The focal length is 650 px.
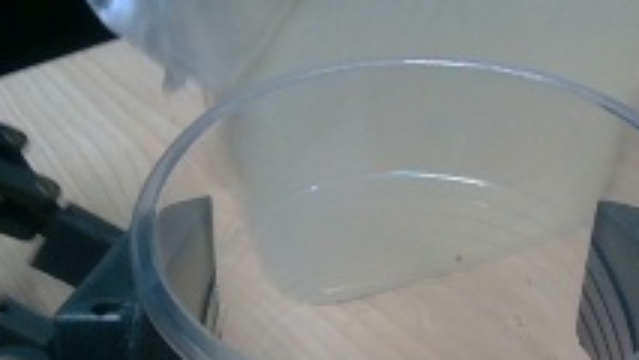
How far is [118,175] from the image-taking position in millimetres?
318

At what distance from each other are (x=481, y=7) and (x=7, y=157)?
15.0 centimetres

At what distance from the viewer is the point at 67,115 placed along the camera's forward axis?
37.8 centimetres

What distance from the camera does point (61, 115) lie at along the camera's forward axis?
1.242ft

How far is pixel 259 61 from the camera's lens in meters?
0.179

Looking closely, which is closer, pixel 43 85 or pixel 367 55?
pixel 367 55

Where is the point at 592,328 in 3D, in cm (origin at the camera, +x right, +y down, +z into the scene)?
(4.5, 2.5, 10.6)

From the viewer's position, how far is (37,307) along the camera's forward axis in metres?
0.247

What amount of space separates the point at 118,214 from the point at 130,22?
114mm

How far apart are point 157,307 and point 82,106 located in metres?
0.342

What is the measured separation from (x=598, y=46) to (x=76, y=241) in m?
0.172

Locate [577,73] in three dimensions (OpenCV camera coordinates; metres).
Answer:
(0.082, -0.034, 0.207)

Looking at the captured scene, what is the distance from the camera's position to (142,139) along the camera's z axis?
1.132ft

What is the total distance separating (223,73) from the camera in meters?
0.183

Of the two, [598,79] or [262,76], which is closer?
[262,76]

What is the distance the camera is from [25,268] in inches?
10.48
